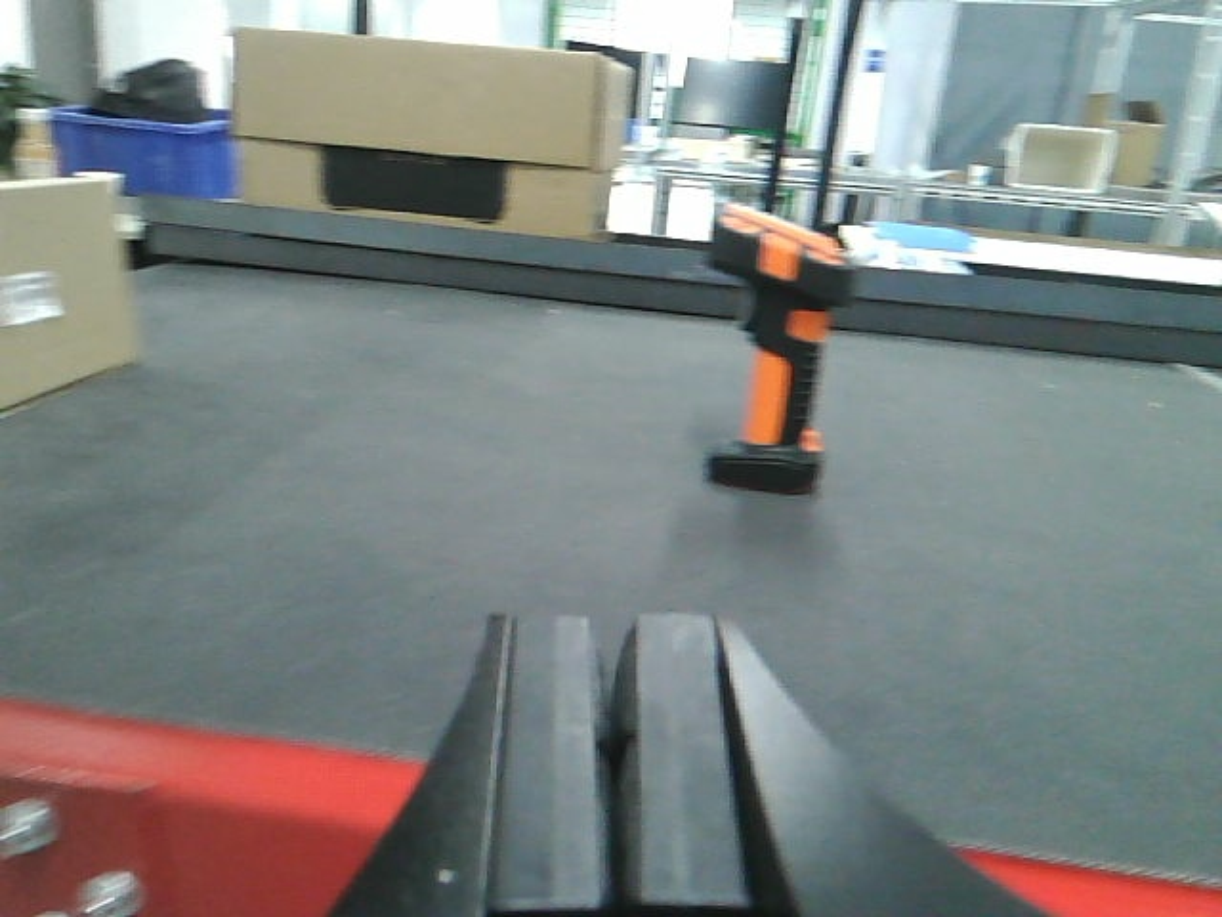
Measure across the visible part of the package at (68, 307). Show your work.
Actual span ≈ 14.9 cm
Endpoints: (68, 178), (68, 383)
Apparent span = 383 - 178 = 205 px
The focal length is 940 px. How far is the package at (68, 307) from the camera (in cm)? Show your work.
Depth = focal length · actual span / apparent span = 940 · 14.9 / 205 = 68.3 cm
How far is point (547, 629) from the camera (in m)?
0.109
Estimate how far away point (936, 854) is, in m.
0.073
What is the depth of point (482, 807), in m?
0.082
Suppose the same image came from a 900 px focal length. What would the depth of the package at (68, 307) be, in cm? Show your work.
Depth = focal length · actual span / apparent span = 900 · 14.9 / 205 = 65.4 cm
